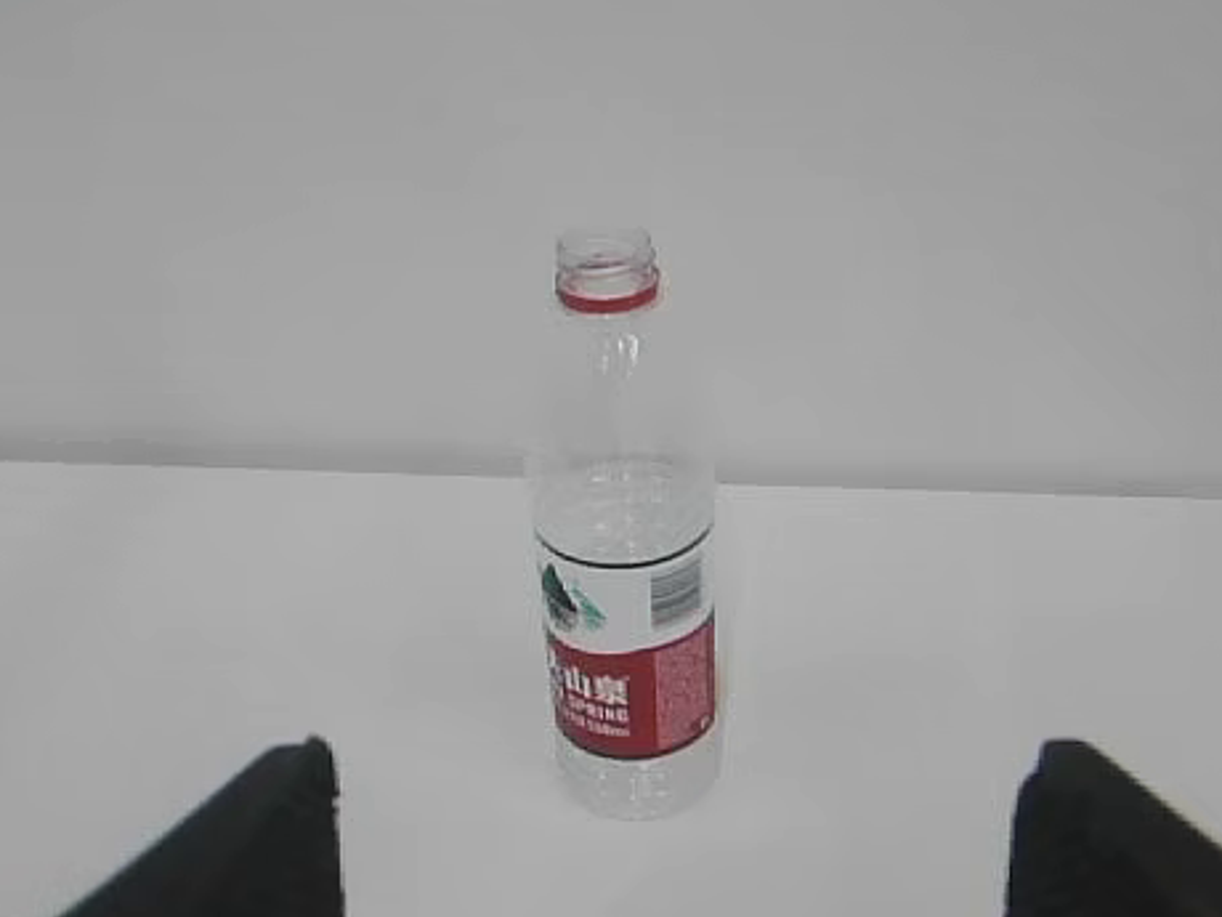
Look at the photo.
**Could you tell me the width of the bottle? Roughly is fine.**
around 6 cm

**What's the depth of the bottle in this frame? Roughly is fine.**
around 41 cm

